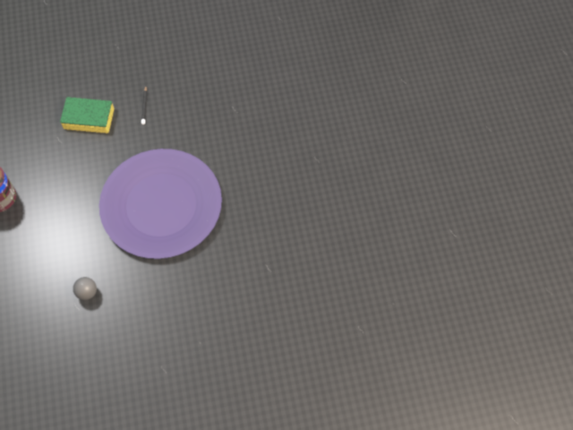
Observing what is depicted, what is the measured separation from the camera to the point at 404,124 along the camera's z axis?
165.8cm

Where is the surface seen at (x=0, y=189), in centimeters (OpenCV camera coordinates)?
(-53.8, -4.8, 150.4)

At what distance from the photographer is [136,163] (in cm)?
160.0

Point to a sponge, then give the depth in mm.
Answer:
(87, 115), 1631 mm

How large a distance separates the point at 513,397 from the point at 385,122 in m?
0.603

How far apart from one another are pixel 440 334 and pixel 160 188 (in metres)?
0.608

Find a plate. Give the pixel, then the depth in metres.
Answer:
[160, 203], 1.572 metres

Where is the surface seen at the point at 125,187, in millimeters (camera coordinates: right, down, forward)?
(-318, -54, 1583)

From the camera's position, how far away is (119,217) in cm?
155.3

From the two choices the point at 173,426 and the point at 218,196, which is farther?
the point at 218,196

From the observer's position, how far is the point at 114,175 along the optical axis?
158.6 centimetres

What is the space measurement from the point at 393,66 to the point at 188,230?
57.4 centimetres

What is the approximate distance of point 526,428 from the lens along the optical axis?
139.3cm

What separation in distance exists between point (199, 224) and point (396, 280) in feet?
1.287

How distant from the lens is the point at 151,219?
5.111 feet

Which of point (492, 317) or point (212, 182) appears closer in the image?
point (492, 317)

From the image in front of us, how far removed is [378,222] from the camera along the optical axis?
61.49 inches

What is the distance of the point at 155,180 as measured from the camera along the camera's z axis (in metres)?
1.594

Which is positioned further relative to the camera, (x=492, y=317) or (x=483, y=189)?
(x=483, y=189)
